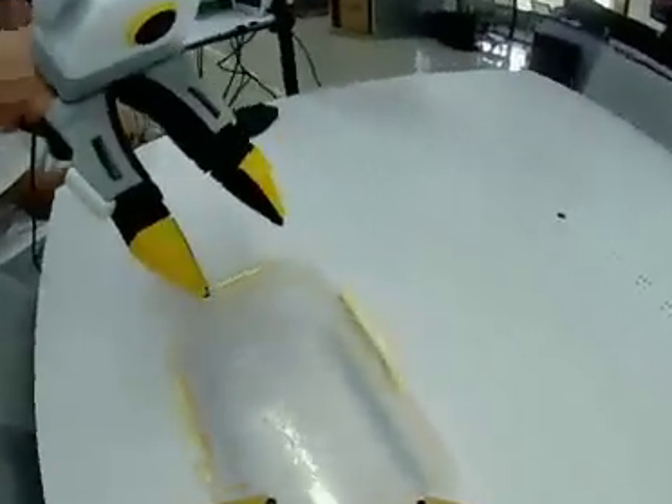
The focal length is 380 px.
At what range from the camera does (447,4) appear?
4132 mm

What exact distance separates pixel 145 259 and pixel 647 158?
845mm

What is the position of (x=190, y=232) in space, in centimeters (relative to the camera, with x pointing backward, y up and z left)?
(-39.6, 2.5, 15.8)

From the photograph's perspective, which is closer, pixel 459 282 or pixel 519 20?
pixel 459 282

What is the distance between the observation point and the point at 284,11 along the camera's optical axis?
735mm

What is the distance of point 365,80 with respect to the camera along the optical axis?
2.91 m

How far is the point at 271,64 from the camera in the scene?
3.01 meters

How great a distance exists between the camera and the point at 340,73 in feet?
10.00

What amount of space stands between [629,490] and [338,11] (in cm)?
524.8

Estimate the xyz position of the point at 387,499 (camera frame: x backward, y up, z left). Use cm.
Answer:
(-19.7, -15.1, -3.2)

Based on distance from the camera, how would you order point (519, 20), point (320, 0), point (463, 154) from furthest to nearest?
point (320, 0)
point (519, 20)
point (463, 154)

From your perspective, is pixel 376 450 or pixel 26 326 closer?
pixel 376 450

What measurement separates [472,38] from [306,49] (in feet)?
6.47

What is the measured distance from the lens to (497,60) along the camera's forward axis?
3.69 m

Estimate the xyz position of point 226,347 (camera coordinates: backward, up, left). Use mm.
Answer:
(-286, -74, 87)

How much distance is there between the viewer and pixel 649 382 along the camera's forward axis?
23.8 cm

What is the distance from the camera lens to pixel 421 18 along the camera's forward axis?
4.25 meters

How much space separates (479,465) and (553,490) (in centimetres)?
5.9

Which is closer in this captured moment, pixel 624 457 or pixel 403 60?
pixel 624 457

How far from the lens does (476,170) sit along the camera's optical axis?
0.47 meters

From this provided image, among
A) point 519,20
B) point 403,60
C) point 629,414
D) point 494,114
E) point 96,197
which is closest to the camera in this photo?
point 96,197

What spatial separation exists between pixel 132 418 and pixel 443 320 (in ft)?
0.85

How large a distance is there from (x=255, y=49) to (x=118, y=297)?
12.376 ft
